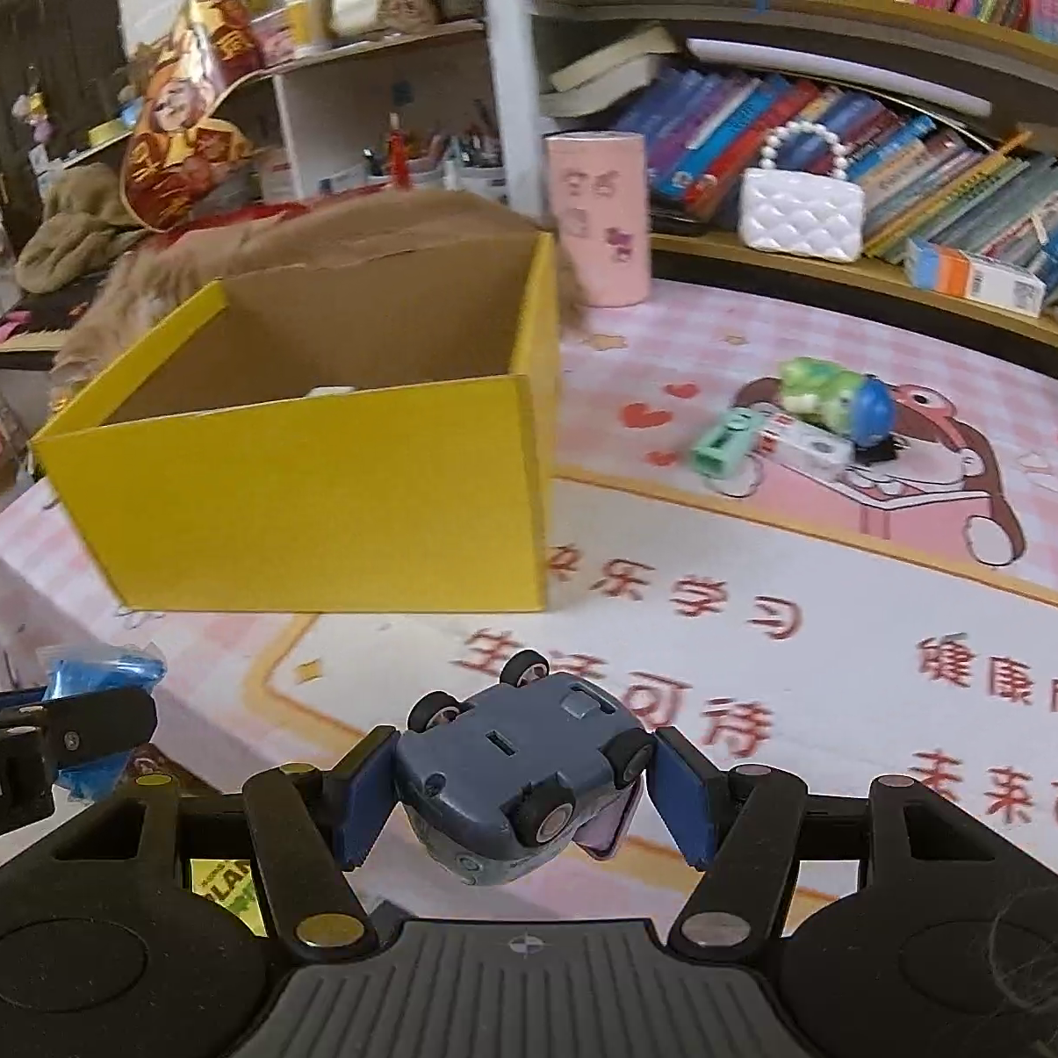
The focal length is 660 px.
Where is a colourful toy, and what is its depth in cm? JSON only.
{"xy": [835, 398], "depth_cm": 34.2}
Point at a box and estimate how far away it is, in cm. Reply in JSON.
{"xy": [211, 485], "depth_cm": 25.3}
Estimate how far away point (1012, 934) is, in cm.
4.6
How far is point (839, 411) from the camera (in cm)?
34.0
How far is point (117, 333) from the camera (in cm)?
48.9
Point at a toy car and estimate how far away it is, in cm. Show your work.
Position in the image: (518, 770)
Opposite edges: (412, 825), (637, 720)
Span in pixels = √((637 - 412)² + (825 - 720)²) = 248 px
Actual span ≈ 4.9 cm
Depth = focal length × actual span / span in pixels = 660 × 4.9 / 248 = 13.0 cm
